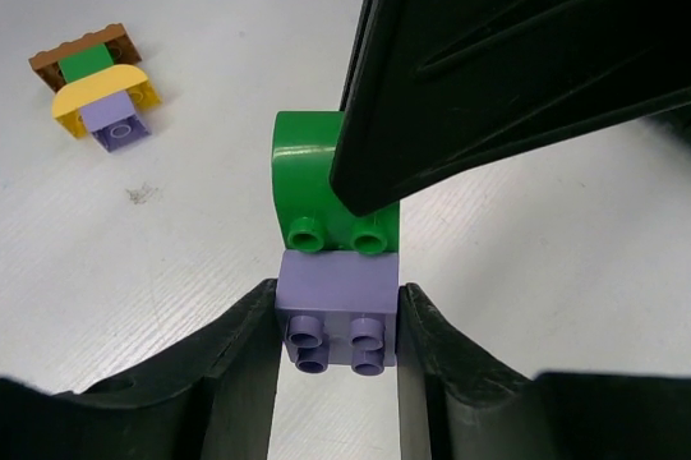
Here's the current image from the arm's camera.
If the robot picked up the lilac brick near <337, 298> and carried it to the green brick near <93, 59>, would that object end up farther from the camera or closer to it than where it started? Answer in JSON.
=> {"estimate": "farther"}
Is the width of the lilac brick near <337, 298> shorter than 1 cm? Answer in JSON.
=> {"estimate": false}
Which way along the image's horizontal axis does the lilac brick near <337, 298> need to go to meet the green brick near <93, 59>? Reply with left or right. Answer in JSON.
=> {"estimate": "left"}
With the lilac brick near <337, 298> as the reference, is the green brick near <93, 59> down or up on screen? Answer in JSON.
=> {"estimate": "up"}
